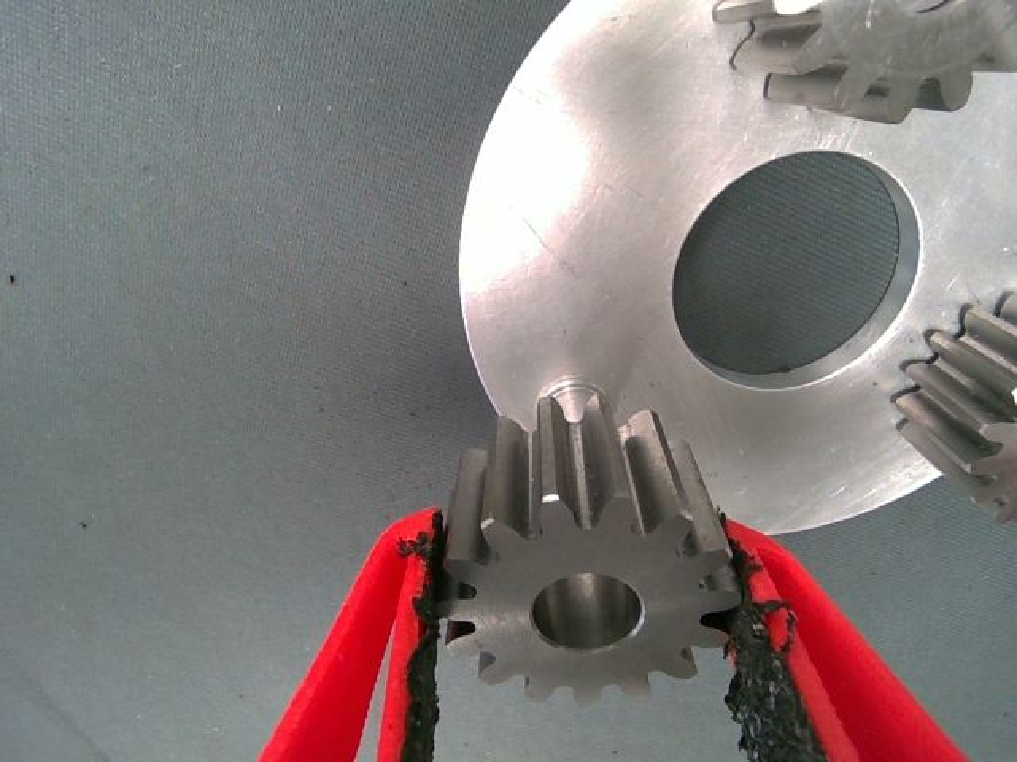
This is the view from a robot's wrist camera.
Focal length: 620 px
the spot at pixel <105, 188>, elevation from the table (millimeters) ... 0
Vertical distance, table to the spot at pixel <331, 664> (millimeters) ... 85
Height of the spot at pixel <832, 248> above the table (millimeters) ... 0
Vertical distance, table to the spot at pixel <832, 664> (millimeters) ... 84
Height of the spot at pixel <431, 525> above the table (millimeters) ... 63
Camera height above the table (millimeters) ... 129
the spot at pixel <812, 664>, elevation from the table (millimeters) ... 83
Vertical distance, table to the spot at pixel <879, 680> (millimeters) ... 88
